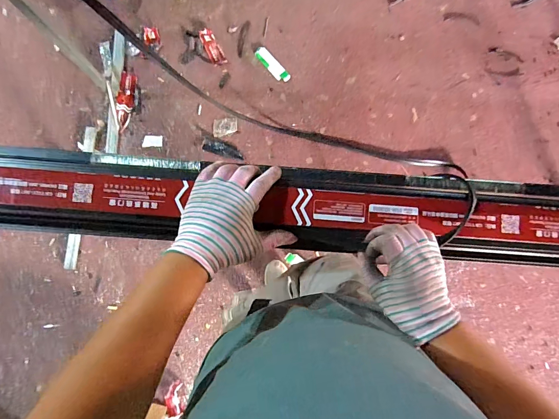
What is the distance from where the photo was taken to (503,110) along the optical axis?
60.69 inches

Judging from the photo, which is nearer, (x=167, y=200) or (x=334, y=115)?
(x=167, y=200)

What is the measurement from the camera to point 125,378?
0.305m

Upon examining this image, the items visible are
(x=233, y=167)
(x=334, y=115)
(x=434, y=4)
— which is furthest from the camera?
(x=434, y=4)

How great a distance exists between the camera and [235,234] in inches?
16.36

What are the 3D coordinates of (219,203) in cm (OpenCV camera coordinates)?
(-7.5, -0.7, 42.2)

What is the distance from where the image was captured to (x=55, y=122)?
1480mm

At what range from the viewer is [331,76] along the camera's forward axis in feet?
4.989

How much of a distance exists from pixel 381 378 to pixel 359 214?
24.0 cm

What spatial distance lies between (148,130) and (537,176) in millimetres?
1740

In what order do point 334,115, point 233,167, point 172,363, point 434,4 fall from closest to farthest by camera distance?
1. point 233,167
2. point 172,363
3. point 334,115
4. point 434,4

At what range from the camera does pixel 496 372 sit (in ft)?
1.141

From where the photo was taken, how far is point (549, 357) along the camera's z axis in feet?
4.760

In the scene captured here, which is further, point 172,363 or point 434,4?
point 434,4

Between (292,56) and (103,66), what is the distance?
2.785ft

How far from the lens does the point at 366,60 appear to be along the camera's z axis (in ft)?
5.042

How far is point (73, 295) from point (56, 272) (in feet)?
0.386

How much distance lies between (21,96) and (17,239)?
64.2 cm

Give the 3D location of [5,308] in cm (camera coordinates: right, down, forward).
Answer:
(-116.1, 41.9, 141.6)

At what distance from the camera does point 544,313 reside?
1.476 meters

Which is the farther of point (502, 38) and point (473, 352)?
point (502, 38)

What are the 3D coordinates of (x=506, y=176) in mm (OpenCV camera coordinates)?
(1020, -148, 1503)

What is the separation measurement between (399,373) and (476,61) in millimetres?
1849
